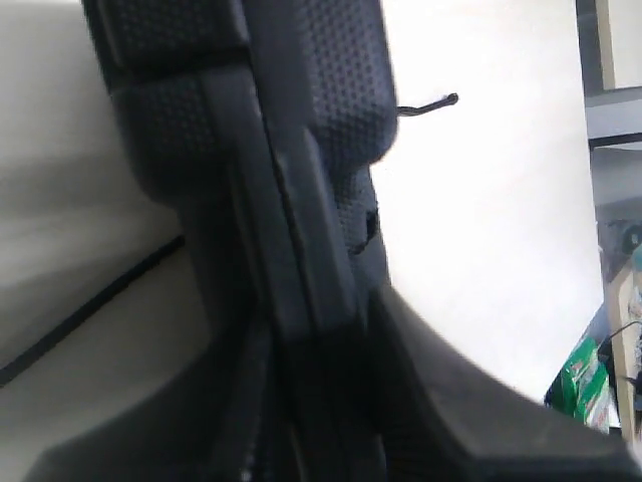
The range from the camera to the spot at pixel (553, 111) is 29 in.
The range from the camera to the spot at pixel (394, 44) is 18 in.
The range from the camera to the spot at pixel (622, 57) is 44 in.
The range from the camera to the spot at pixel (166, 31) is 4 in.
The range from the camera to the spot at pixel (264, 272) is 4 in.
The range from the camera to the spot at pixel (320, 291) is 4 in.
